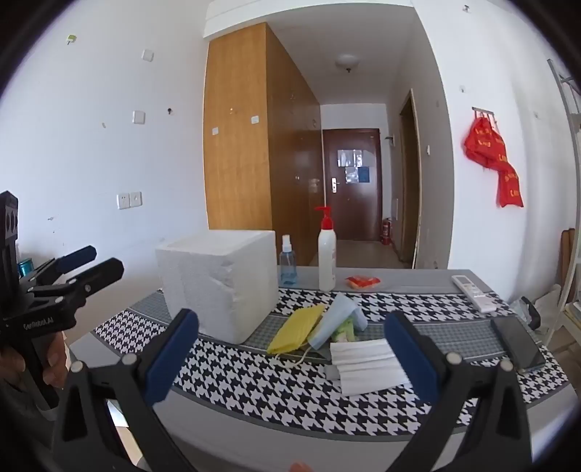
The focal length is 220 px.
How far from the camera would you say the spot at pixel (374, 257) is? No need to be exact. Somewhere near 10 feet.
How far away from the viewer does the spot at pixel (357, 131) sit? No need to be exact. I'd say 11 feet.
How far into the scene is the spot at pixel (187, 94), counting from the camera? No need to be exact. Roughly 4 feet from the viewpoint.
